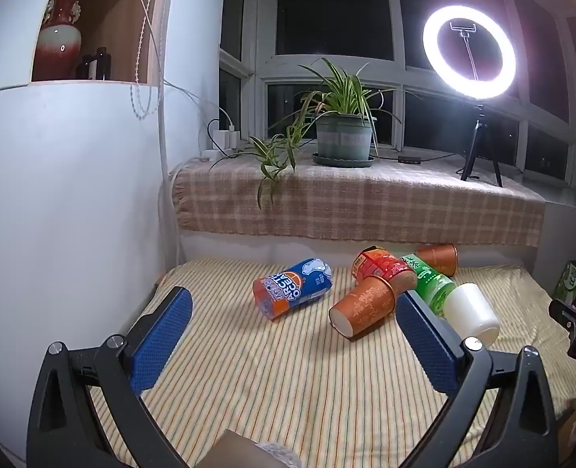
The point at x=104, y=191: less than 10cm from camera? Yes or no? no
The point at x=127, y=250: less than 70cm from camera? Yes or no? yes
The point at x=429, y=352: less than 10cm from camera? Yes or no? yes
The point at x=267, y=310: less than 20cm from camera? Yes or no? no
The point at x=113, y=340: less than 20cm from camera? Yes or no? yes
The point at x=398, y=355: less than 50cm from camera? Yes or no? yes
